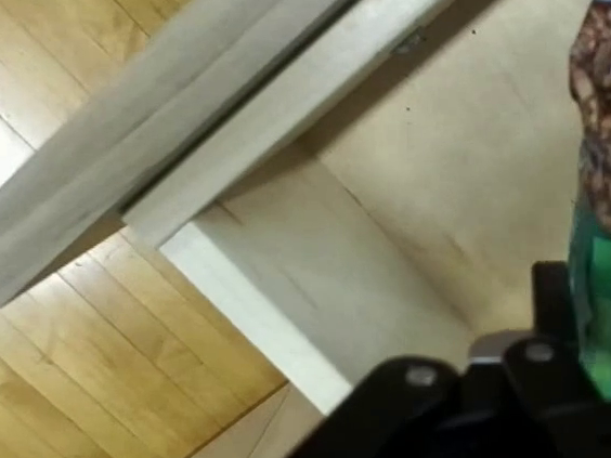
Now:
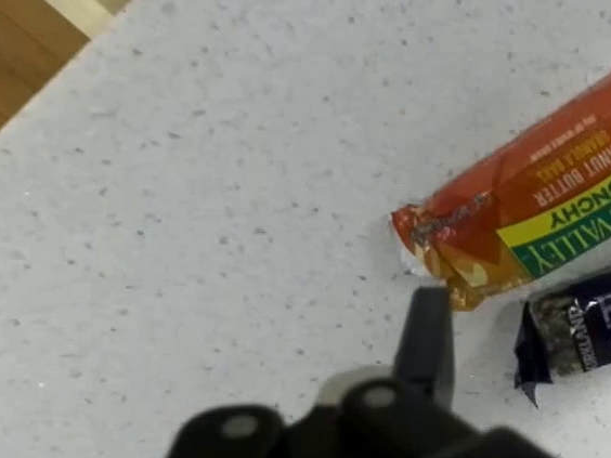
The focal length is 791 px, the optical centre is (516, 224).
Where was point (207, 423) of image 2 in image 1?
on the gripper
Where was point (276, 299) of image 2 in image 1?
out of view
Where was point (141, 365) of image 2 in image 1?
out of view
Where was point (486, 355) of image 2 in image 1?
out of view
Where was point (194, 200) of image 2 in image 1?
out of view
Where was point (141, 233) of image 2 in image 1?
out of view
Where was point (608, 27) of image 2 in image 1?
out of view
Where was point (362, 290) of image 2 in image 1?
out of view
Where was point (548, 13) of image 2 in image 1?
out of view
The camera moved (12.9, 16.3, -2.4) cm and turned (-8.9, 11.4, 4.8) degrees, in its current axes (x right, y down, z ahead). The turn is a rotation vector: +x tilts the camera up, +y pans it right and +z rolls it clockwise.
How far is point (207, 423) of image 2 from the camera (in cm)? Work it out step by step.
Match in image 1: it moves with the camera, so can't triangulate
Depth by eye ≈ 10.7 cm
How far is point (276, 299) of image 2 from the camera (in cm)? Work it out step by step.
Match in image 1: out of view, so can't triangulate
Depth by eye ≈ 27.5 cm
